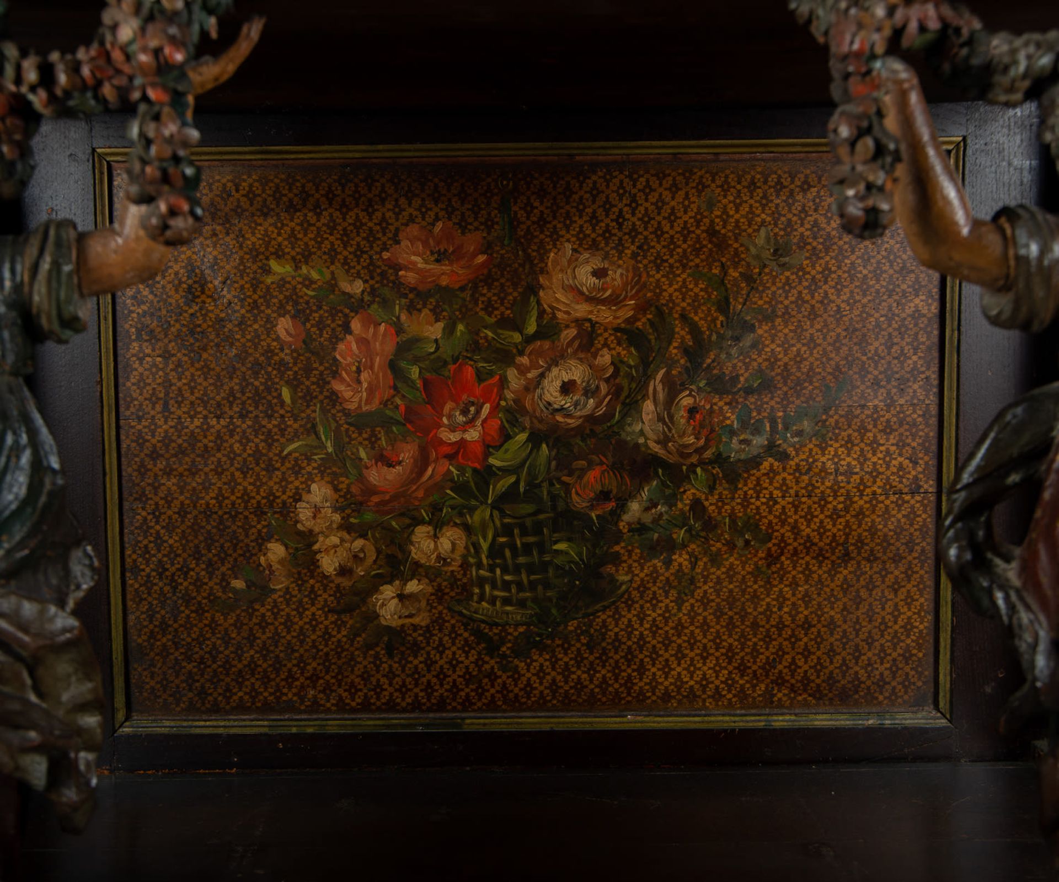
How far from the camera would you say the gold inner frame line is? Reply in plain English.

Somewhere near 32.7 in.

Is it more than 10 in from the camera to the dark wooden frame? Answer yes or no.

yes

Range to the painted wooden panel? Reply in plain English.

Its depth is about 32.4 in.

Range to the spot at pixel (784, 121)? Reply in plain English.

It's 31.8 in away.

